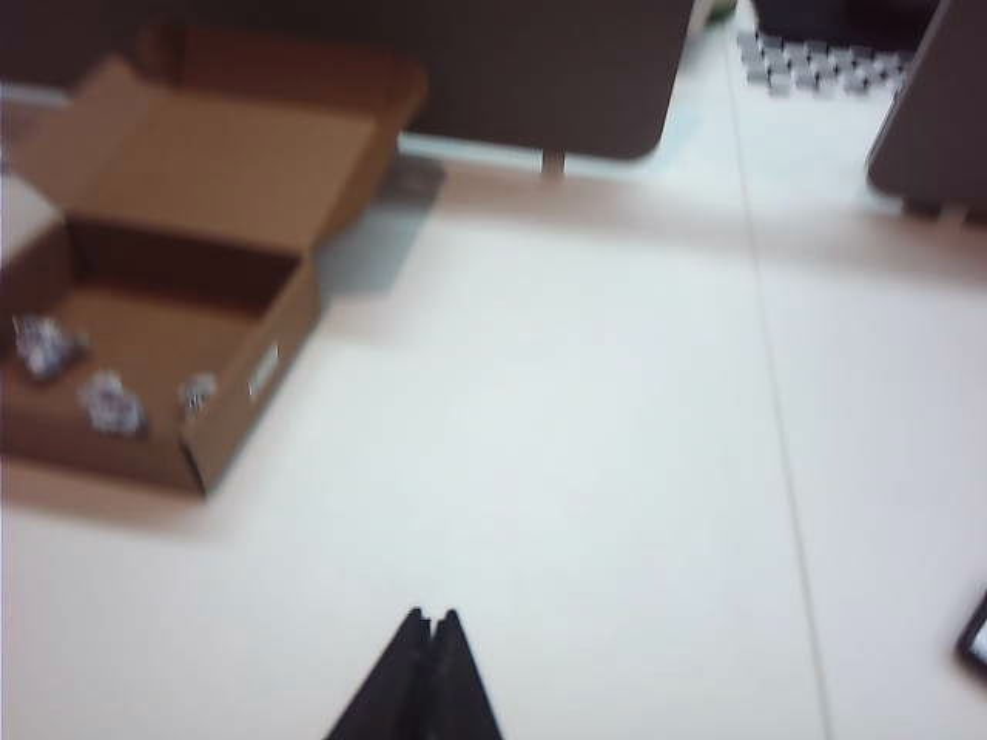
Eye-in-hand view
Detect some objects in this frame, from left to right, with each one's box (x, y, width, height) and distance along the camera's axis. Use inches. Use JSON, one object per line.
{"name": "brown cardboard box", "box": [0, 28, 426, 462], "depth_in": 22.0}
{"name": "dark gray divider panel", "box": [0, 0, 691, 159], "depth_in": 25.5}
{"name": "crumpled silver wrapped item", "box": [12, 314, 76, 68], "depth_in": 19.2}
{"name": "crumpled silver wrapped item", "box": [79, 372, 69, 66], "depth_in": 17.8}
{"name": "crumpled silver wrapped item", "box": [179, 373, 38, 45], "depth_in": 18.3}
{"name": "dark gray divider panel", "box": [868, 0, 119, 214], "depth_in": 26.0}

